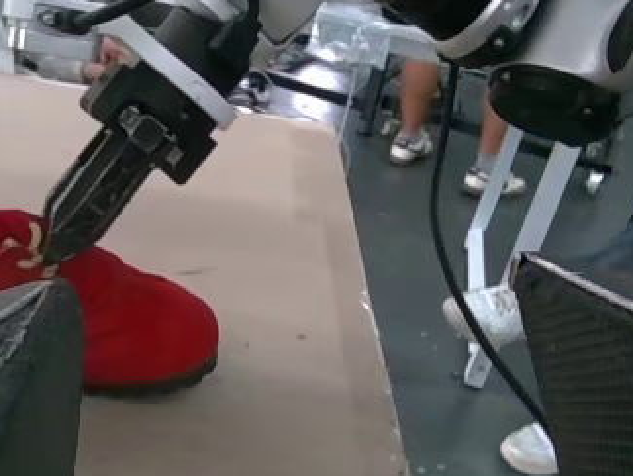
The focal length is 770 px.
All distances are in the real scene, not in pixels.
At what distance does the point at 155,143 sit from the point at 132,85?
2.8 centimetres

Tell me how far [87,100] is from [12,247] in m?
0.08

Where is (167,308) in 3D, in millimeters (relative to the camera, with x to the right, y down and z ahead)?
(-72, 34, 369)

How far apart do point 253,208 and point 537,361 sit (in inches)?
18.56

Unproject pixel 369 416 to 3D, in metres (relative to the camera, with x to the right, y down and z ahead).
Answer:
(0.026, 0.087, 0.383)

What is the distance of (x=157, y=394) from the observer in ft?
1.21

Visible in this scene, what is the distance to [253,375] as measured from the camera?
15.56 inches

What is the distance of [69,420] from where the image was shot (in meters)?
0.09

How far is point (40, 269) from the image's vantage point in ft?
1.15

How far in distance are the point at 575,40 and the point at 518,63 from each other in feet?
0.09

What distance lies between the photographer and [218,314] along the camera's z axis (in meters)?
0.44

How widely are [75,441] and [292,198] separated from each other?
51.1cm

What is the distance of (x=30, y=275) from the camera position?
13.75 inches

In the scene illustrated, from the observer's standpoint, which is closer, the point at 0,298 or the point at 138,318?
the point at 0,298

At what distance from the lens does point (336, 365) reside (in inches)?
16.40

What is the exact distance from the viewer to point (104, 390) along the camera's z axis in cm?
35.7

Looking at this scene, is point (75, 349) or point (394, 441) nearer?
point (75, 349)

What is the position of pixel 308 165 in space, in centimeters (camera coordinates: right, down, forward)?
(-0.7, -6.2, 66.0)

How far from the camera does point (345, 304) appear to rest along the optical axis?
1.550 ft

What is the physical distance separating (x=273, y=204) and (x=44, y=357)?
50.6 cm
